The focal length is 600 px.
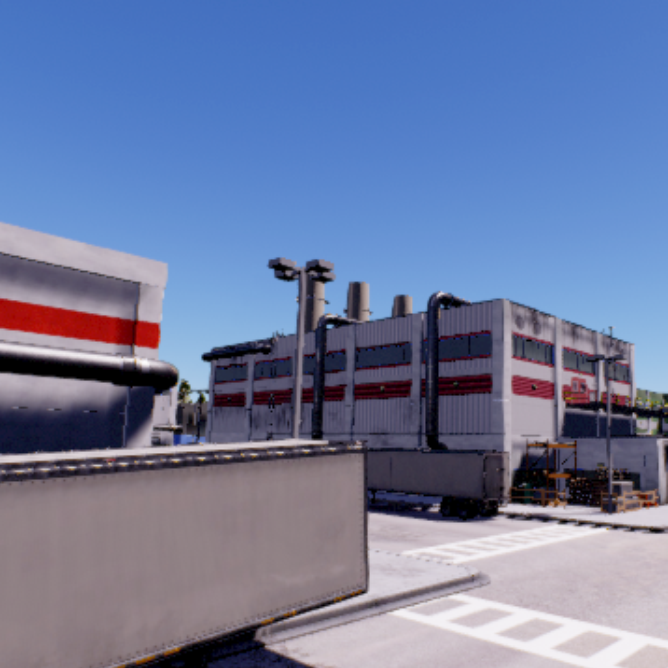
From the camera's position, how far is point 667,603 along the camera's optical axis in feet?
49.9

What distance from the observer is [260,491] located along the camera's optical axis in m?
9.95

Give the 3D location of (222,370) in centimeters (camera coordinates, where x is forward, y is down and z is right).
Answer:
(7186, 457, -1237)

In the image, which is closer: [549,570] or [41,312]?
[549,570]

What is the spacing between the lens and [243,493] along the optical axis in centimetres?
974

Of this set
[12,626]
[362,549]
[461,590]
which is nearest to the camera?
[12,626]

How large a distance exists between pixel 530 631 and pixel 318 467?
6.99m

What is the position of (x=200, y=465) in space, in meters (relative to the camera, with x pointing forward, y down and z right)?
(9.32, 2.03, -1.95)

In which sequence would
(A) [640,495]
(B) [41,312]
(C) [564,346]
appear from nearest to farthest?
1. (B) [41,312]
2. (A) [640,495]
3. (C) [564,346]

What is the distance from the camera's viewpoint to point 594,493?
40.8 metres

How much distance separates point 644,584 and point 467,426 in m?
26.7

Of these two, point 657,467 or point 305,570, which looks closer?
point 305,570

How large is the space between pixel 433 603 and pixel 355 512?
249 inches

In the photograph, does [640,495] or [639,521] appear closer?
[639,521]

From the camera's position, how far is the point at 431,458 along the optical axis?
36.3 m

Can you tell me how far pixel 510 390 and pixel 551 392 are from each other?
6.59 m

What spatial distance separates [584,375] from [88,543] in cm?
5023

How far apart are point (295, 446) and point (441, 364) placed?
37.6 metres

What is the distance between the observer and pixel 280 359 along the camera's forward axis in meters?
63.4

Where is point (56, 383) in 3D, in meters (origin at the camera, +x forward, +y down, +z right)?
(22.19, 1.83, -9.39)

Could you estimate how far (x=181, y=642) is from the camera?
28.9ft

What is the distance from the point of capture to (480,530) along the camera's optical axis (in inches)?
1152

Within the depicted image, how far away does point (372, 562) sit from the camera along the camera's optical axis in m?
19.9
